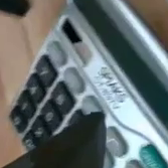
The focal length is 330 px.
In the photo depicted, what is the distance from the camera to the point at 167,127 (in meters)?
0.148

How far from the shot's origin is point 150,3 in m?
0.185

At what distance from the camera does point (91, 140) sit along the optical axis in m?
0.084

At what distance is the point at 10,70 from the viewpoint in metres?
0.277

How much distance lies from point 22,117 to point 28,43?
2.23 inches

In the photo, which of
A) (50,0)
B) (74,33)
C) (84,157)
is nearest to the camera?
(84,157)

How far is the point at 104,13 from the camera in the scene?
160mm

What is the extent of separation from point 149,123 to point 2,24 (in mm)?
172

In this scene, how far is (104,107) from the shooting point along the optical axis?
0.175 meters

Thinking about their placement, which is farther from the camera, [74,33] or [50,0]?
[50,0]

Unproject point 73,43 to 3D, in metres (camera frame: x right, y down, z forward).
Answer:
(-0.005, -0.022, 0.186)

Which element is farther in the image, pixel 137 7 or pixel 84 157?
pixel 137 7

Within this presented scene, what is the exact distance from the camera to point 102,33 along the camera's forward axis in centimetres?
16.5

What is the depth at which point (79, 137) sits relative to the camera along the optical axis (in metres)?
0.084

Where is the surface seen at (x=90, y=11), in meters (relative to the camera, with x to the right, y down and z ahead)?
(0.004, -0.037, 0.169)

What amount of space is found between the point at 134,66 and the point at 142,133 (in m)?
0.033

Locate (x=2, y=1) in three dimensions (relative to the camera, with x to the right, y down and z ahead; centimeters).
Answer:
(-4.6, -4.8, 20.1)

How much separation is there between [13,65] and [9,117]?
42 millimetres

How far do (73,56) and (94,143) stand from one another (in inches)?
4.09

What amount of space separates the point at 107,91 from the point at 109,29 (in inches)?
1.27

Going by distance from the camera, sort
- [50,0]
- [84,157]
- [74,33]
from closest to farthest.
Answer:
1. [84,157]
2. [74,33]
3. [50,0]

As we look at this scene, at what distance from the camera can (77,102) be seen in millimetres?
190
